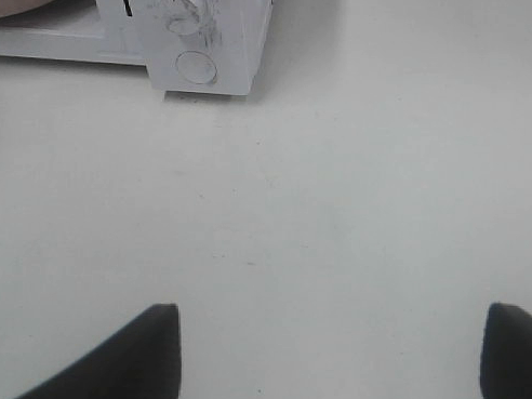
Q1. By how much, and which way, is the round button at <196, 66> off to the side of the gripper?
A1. 117 millimeters left

Q2. Tell me the along-axis distance from the gripper's tips to the round button at <196, 66>.
A2. 407 millimeters

Q3. Report the horizontal and vertical correction that brings the gripper in line with the microwave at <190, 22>.
A3. 108 millimeters left, 51 millimeters up

Q4. In the direction the gripper is pointing, how far off is the microwave?
A4. 364 millimeters

